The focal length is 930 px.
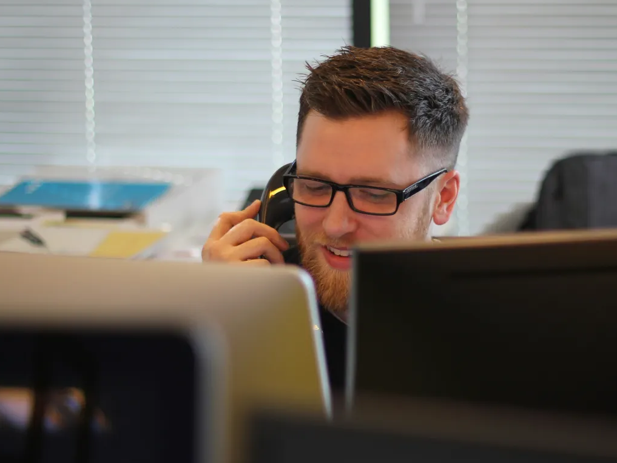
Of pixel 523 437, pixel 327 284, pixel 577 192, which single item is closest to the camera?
pixel 523 437

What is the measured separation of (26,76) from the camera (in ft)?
10.3

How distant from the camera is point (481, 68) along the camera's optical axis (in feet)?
9.72

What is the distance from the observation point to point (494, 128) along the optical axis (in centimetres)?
298

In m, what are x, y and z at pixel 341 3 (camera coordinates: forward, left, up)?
(2.97, -0.11, 0.73)

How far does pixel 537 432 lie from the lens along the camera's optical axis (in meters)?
0.49

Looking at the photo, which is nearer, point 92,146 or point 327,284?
point 327,284

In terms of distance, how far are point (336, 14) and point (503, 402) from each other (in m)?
2.30

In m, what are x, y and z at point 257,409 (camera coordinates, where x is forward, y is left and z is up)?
(0.51, 0.03, -0.10)

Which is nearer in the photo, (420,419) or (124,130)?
(420,419)

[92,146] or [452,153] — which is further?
[92,146]

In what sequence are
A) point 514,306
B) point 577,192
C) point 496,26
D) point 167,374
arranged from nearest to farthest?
point 167,374 < point 514,306 < point 577,192 < point 496,26

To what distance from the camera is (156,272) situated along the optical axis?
0.77 metres

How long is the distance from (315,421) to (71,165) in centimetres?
258

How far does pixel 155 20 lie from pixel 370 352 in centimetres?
243

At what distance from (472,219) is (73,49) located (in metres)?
1.43

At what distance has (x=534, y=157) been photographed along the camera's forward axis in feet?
9.74

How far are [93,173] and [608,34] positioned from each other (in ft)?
5.45

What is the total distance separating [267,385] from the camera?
0.67 metres

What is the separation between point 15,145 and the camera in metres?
3.17

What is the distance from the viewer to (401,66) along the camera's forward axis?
163 centimetres

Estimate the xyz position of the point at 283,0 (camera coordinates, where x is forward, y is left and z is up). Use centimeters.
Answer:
(298, 8, 74)

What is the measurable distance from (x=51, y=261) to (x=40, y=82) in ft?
8.20
